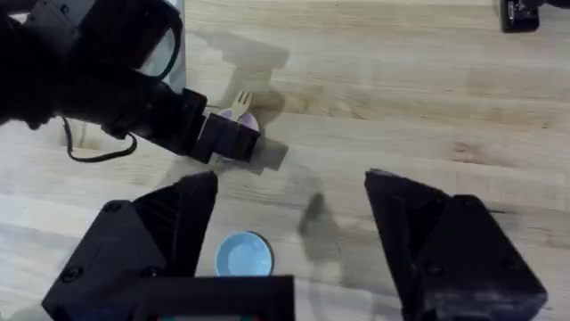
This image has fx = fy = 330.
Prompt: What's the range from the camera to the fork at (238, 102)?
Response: It's roughly 48.7 cm from the lens.

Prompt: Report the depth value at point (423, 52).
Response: About 46.1 cm from the camera.

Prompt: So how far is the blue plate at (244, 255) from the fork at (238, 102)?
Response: The distance is about 22.1 cm.

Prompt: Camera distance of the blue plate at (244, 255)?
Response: Somewhere near 44.4 cm.

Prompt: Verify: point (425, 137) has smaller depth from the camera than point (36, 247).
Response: yes

